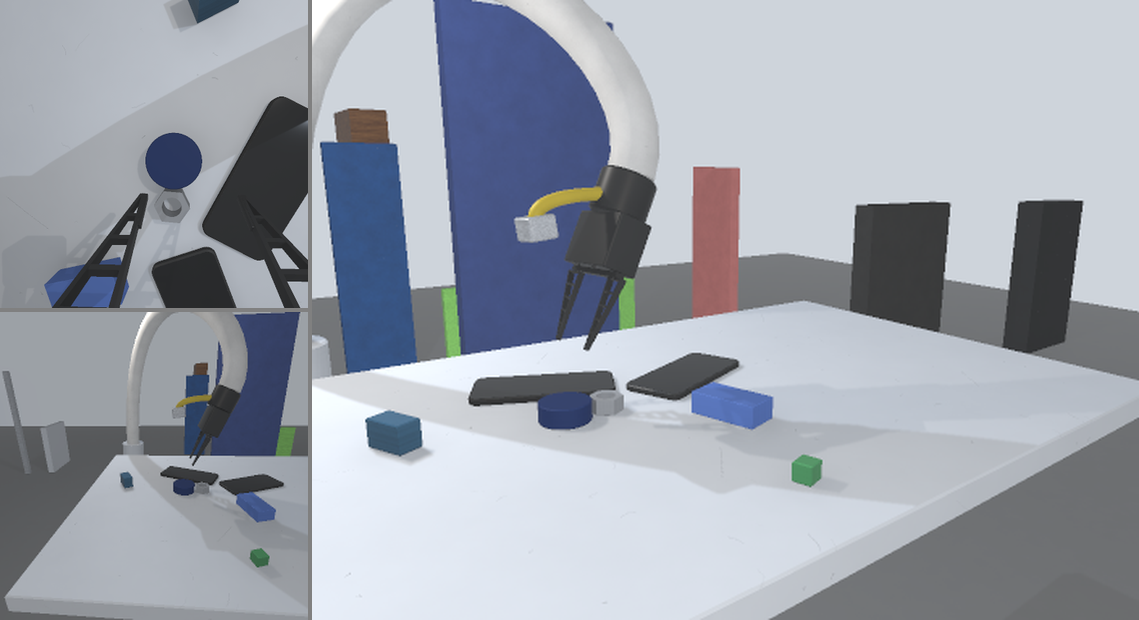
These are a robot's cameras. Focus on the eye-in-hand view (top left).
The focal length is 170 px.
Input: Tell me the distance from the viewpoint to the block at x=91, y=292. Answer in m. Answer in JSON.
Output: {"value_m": 0.182}
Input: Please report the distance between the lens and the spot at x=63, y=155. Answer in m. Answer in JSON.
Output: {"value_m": 0.208}
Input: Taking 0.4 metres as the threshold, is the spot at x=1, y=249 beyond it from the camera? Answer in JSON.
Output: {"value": false}
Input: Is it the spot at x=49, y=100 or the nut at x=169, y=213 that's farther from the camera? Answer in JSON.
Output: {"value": "spot at x=49, y=100"}
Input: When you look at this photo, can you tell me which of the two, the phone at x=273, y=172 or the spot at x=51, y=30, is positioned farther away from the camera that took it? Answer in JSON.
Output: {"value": "spot at x=51, y=30"}
